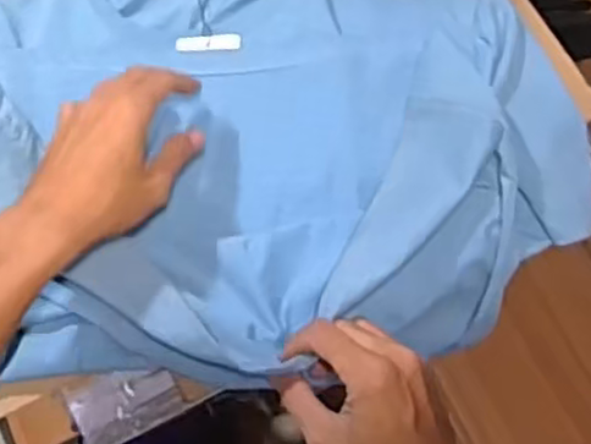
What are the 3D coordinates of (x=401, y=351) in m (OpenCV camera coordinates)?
(0.064, 0.078, 0.518)

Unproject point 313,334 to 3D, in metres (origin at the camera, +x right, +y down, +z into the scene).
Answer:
(0.010, 0.069, 0.522)

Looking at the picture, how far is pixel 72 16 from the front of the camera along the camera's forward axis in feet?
2.134

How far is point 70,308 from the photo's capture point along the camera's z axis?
1.860ft

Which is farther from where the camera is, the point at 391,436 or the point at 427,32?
the point at 427,32

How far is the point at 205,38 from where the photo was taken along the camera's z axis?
649 millimetres

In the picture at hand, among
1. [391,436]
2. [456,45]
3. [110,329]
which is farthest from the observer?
[456,45]

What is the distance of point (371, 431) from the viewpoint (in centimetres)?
49.8

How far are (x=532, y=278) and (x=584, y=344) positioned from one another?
0.150 metres

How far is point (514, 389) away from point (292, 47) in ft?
3.637

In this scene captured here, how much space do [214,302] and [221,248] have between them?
38 millimetres

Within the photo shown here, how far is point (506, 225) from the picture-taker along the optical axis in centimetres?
59.4

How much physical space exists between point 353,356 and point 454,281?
0.136m

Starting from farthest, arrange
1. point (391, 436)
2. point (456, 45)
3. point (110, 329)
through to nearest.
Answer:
point (456, 45) > point (110, 329) > point (391, 436)

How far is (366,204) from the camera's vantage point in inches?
23.73

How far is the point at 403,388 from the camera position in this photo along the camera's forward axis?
19.71 inches

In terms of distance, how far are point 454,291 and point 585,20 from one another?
0.534 metres

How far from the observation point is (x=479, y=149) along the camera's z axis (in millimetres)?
576

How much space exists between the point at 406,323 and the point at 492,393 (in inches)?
40.85

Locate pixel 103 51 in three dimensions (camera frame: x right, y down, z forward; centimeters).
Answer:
(-15.4, -13.6, 64.4)

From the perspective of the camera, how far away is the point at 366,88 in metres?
0.634
